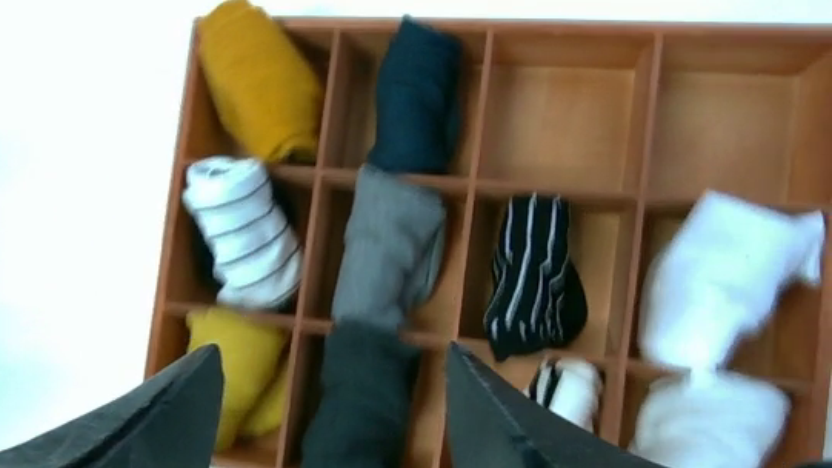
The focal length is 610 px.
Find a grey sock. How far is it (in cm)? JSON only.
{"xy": [396, 227], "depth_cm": 32.3}
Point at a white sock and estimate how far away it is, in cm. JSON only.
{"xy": [256, 250], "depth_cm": 34.8}
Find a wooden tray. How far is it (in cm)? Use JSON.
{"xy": [622, 119], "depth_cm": 34.7}
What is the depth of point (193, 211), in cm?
33.9
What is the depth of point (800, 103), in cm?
32.3
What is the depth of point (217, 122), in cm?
37.3
